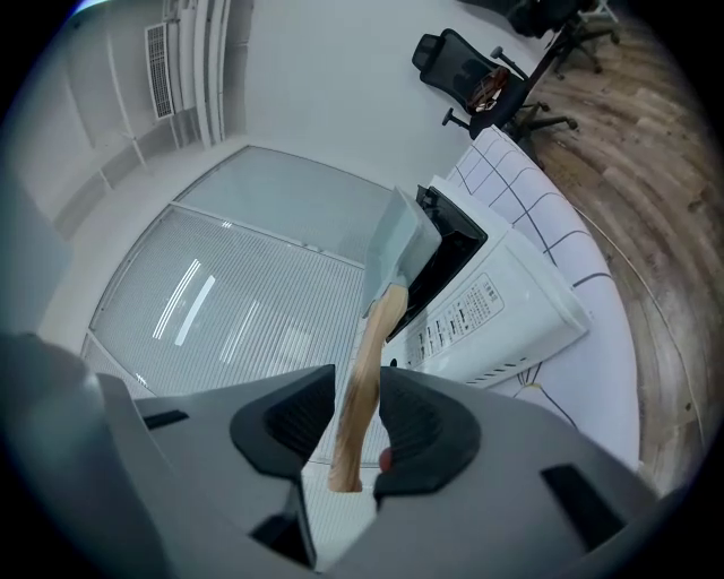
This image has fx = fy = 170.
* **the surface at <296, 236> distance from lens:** 40.7 inches.
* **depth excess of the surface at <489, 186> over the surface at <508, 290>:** 5.4 inches.
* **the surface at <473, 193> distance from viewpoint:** 10.9 inches.
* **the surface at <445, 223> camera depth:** 8.0 inches.
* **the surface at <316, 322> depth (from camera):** 33.4 inches.
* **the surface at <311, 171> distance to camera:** 55.6 inches.
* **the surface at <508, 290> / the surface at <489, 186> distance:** 10.2 inches.
